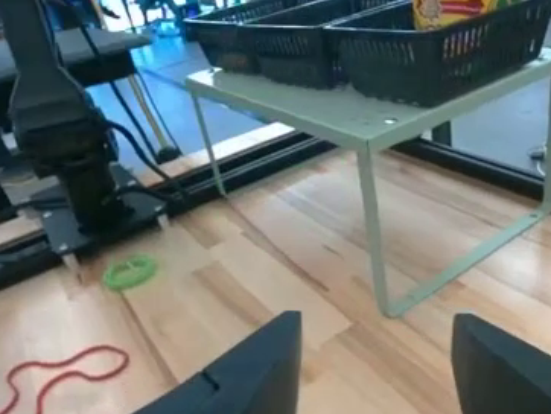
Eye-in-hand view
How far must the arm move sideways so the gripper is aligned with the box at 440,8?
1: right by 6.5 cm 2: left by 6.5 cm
1
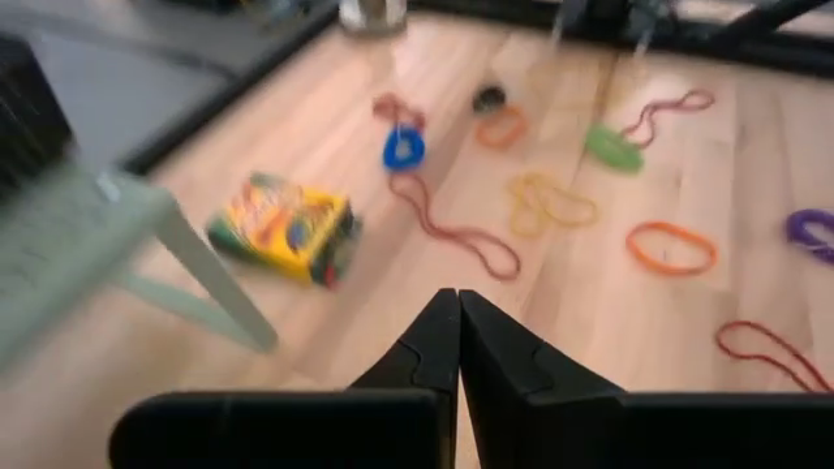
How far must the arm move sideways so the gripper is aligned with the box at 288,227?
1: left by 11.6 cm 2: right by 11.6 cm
1
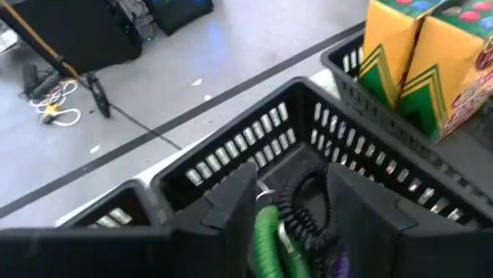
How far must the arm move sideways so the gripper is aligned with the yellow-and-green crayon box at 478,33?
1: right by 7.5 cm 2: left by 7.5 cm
1
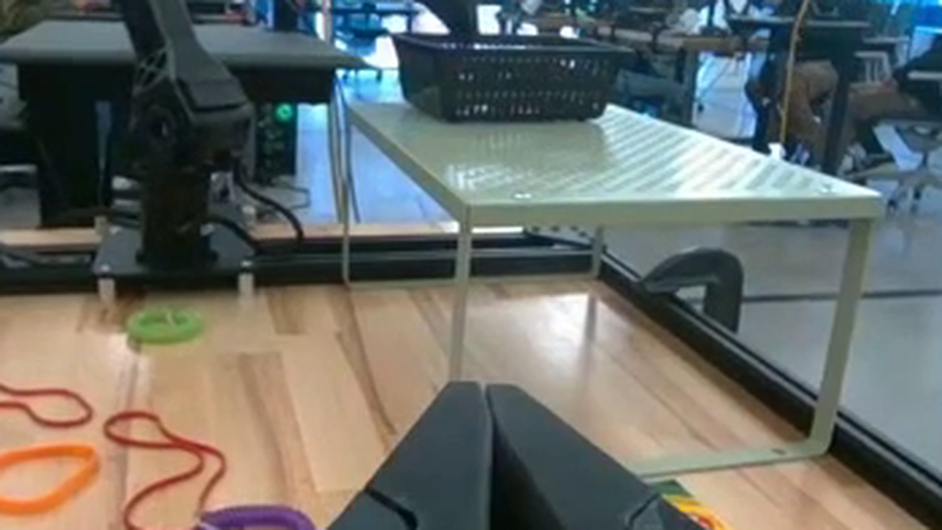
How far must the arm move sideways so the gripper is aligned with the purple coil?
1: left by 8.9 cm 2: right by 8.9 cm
1
